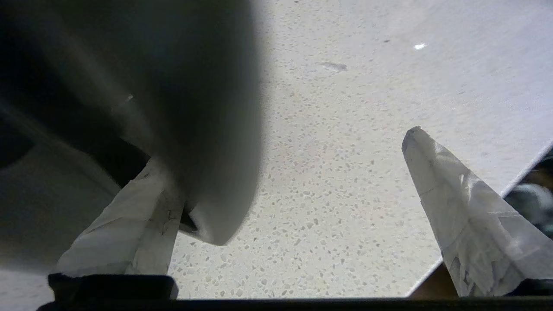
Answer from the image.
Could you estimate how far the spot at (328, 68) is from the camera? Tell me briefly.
The distance between the lens and the spot at (328, 68) is 305 millimeters.
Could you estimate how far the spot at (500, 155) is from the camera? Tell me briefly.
The distance between the lens and the spot at (500, 155) is 287 millimeters.
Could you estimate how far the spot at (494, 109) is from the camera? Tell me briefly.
The distance between the lens and the spot at (494, 109) is 313 millimeters.
